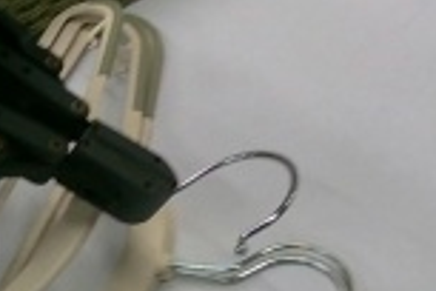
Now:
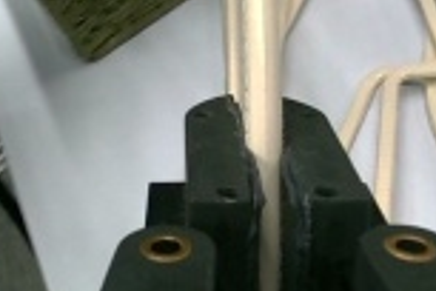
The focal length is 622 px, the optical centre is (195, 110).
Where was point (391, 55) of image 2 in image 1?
hidden
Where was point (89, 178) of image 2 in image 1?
out of view
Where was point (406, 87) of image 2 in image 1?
hidden
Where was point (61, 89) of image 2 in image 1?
out of view
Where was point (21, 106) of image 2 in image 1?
out of view
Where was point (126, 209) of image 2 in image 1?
out of view
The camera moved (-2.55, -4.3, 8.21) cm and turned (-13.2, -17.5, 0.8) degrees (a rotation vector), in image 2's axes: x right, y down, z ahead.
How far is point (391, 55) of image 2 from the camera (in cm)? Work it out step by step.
In image 1: hidden, so can't triangulate
Estimated depth ≈ 26.8 cm
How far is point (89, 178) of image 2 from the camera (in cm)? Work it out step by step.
In image 1: out of view, so can't triangulate
Estimated depth ≈ 29.5 cm
